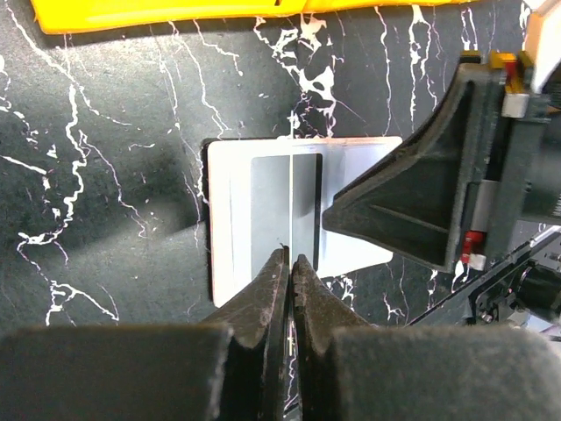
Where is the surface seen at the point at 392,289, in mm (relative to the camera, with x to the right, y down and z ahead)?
(102, 72, 340)

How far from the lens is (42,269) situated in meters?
0.19

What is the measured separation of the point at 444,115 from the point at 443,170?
2.7 cm

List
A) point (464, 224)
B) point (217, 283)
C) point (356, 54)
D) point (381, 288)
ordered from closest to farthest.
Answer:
point (464, 224) → point (217, 283) → point (356, 54) → point (381, 288)

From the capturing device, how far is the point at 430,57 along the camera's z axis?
29.5cm

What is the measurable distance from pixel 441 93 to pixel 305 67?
139 millimetres

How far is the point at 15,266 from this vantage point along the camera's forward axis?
0.611ft

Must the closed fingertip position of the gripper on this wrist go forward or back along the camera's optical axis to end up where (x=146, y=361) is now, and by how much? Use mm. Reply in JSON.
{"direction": "back", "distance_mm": 117}

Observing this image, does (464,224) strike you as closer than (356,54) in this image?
Yes

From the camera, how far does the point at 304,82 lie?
0.24m

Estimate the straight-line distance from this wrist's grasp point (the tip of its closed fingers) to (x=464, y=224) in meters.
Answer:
0.09

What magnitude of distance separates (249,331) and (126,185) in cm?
15.4

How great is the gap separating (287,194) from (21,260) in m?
0.15

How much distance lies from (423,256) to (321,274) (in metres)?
0.10

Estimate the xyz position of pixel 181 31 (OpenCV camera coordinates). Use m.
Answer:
(-0.051, -0.093, 0.199)

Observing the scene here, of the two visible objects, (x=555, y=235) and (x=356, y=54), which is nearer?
(x=356, y=54)

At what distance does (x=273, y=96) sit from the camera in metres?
0.23

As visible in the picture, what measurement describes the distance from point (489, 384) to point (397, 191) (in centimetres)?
17.3

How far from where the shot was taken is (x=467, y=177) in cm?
16.5

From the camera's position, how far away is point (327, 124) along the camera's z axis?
260 millimetres

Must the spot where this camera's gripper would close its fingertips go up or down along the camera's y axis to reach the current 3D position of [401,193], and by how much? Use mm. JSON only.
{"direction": "up", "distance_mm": 28}

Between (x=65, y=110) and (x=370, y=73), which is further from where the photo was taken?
(x=370, y=73)

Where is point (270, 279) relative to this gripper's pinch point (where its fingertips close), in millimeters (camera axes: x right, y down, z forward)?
(-7, 1, -39)

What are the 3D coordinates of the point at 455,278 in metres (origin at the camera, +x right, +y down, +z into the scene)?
(0.186, 0.072, 0.392)

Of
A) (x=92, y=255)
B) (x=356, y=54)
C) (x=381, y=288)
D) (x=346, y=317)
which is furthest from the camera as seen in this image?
(x=381, y=288)

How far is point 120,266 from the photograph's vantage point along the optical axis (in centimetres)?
21.2

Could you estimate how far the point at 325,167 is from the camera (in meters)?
0.26
